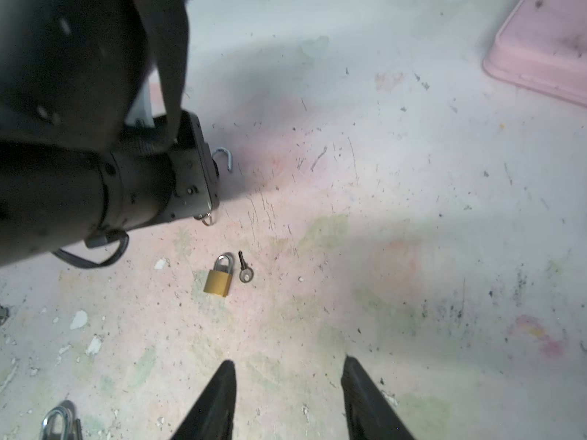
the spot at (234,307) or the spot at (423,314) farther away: the spot at (234,307)
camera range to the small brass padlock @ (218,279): 216 millimetres
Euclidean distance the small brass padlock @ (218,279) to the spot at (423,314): 165 millimetres
